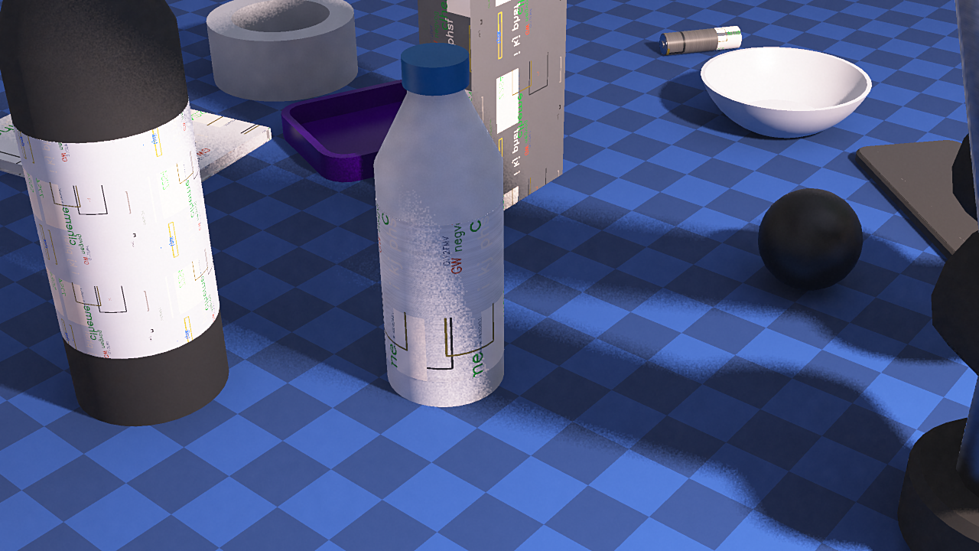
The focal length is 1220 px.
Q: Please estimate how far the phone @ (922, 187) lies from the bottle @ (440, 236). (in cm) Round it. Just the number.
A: 38
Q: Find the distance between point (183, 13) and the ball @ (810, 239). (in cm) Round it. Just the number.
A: 67
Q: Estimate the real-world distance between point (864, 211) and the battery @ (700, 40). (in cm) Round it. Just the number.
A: 28
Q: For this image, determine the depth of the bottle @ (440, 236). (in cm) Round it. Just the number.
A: 55
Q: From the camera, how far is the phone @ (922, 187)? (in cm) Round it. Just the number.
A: 77
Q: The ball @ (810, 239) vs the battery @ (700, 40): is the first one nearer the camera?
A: yes
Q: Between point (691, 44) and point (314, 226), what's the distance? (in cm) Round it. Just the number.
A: 39
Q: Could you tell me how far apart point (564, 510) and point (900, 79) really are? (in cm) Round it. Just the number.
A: 57
